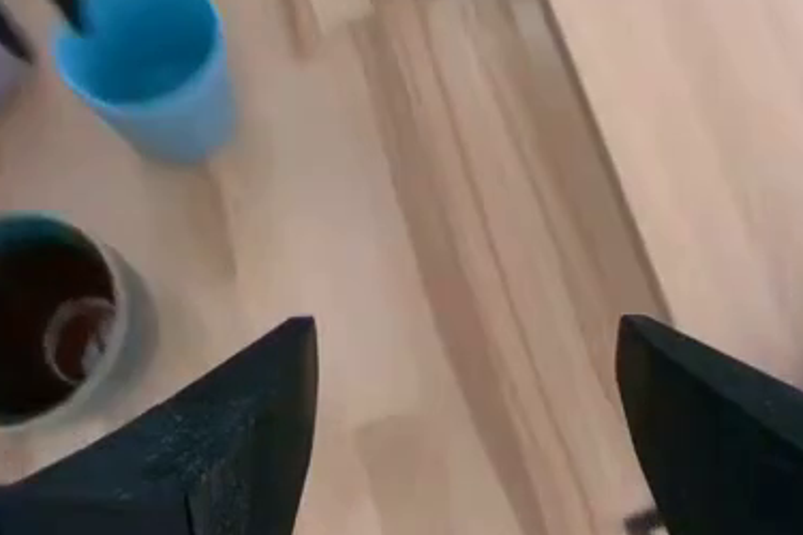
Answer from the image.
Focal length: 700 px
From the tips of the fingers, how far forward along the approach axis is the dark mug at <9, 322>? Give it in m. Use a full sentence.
To be level with the dark mug at <9, 322>, the gripper must still advance 0.234 meters.
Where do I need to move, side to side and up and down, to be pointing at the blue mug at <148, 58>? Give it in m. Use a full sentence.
The end effector points straight at the blue mug at <148, 58> after shifting 0.172 meters left and 0.001 meters up.
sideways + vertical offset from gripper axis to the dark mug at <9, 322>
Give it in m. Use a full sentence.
To center the dark mug at <9, 322> on the tool axis, the gripper moves 0.228 meters left and 0.126 meters down.
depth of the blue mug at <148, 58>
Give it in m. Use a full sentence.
The range from the camera to the blue mug at <148, 58> is 0.424 meters.
